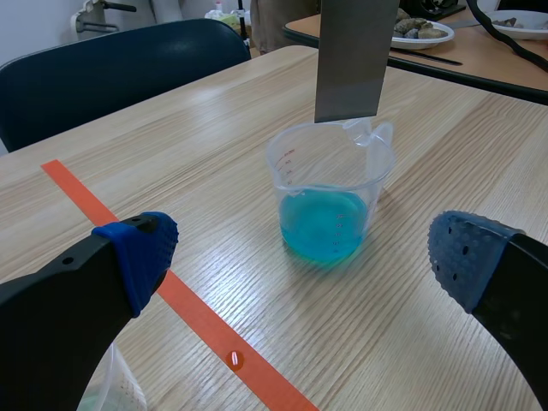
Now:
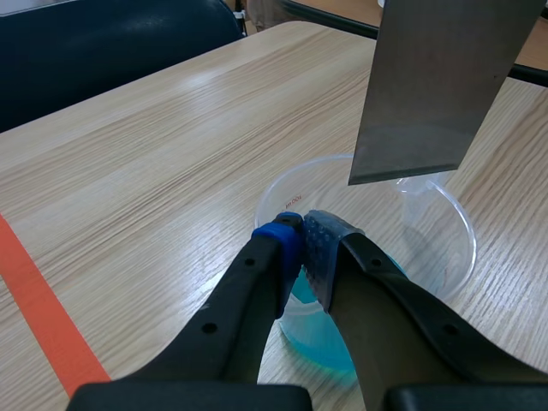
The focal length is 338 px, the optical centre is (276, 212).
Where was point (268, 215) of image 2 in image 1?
[274, 154]
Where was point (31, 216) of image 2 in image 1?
[101, 182]
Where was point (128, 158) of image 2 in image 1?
[168, 145]
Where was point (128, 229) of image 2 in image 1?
[172, 189]
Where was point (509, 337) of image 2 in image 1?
hidden
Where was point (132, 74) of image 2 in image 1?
[163, 87]
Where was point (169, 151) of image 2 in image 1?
[198, 140]
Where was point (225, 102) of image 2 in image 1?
[239, 106]
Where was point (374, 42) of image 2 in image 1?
hidden
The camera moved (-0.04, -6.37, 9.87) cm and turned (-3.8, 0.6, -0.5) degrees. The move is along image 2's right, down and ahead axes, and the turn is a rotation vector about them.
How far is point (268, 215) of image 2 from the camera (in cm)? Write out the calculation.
Same point in image 1: (274, 154)
Lens distortion: small
Without the rotation = (274, 154) rotated by (3.8, -0.6, 0.5) degrees = (271, 131)
Shift in y = 131 - 215 = -84 px
Pixels from centre = 131 - 212 = -81 px
Depth = (focal length × move down - pixels from centre × move ahead) / shift = (338 × (-6.37) - (-81) × 9.87) / (-84) = (-2153.06 - (-799.47)) / (-84) = -1353.59 / (-84) = 16.1 cm
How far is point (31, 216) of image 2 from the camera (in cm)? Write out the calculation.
Same point in image 1: (101, 182)
Lens distortion: small
Without the rotation = (101, 182) rotated by (3.8, -0.6, 0.5) degrees = (95, 157)
Shift in x = 95 - 31 = 64 px
Pixels from centre = 95 - 276 = -181 px
Depth = (focal length × move right - pixels from centre × move ahead) / shift = (338 × (-0.04) - (-181) × 9.87) / 64 = (-13.52 - (-1786.47)) / 64 = 1772.95 / 64 = 27.7 cm
